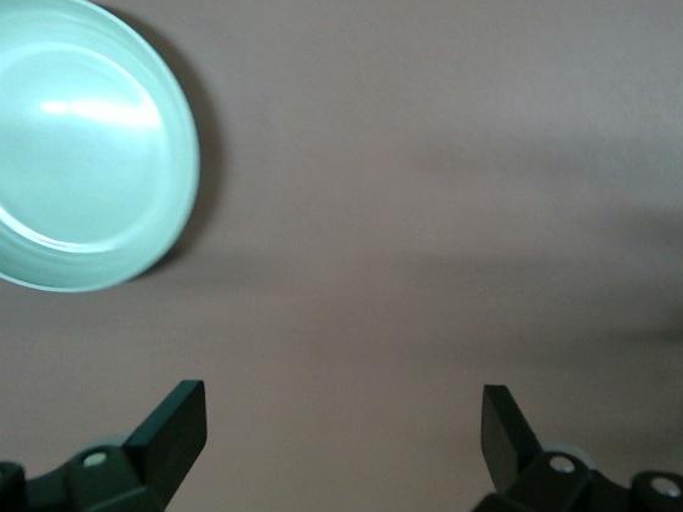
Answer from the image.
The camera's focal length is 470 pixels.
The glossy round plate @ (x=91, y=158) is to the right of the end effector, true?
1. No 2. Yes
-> 1
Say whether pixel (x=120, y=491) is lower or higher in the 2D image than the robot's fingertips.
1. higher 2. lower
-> 2
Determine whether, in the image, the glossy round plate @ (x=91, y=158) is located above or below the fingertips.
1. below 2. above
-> 2
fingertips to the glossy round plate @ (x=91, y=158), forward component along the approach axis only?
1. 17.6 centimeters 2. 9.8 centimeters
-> 1
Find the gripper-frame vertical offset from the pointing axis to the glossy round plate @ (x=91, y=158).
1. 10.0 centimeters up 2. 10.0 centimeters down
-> 1
